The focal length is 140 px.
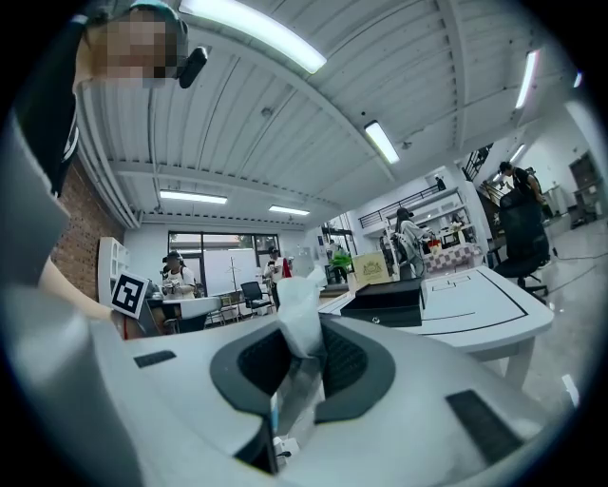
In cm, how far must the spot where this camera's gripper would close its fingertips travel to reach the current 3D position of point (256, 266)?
488.9

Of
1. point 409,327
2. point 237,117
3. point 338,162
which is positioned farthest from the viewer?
point 338,162

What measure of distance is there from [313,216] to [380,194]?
2368 millimetres

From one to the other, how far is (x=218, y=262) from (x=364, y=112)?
193.90 inches

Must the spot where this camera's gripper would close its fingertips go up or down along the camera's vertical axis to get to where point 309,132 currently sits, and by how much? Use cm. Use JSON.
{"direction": "up", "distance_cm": 170.7}

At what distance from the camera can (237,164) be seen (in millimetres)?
2224

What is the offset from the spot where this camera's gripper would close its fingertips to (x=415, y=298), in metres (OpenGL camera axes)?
(0.373, -0.138, -0.268)

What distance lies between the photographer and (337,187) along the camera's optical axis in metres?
3.721

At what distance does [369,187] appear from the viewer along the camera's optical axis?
392.1 centimetres

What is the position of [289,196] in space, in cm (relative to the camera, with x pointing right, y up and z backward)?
(-33.3, 104.4, -338.7)

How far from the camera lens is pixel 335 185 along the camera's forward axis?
3571mm

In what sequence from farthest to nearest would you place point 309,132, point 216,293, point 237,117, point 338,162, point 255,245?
point 255,245
point 216,293
point 338,162
point 309,132
point 237,117

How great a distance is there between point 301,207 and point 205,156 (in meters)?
3.069

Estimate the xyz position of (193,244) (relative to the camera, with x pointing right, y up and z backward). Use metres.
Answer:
(-3.260, -0.168, -3.648)

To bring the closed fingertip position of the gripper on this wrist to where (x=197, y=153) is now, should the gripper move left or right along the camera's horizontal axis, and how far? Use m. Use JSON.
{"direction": "left", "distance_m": 1.652}

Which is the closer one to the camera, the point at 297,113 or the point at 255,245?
the point at 297,113

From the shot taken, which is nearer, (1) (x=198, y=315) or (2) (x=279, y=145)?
(1) (x=198, y=315)

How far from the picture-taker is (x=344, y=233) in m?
6.230

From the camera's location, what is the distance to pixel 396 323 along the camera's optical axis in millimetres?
312

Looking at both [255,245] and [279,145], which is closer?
[279,145]

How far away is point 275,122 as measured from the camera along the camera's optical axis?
64.54 inches

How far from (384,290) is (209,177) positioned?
9.581ft

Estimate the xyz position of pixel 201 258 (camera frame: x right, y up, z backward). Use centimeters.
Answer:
(-298.0, -55.9, -369.0)

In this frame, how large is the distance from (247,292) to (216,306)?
3.593 m

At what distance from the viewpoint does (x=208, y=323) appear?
112.49 inches

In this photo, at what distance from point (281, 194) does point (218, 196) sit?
1393 millimetres

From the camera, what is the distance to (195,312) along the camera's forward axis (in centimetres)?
19.2
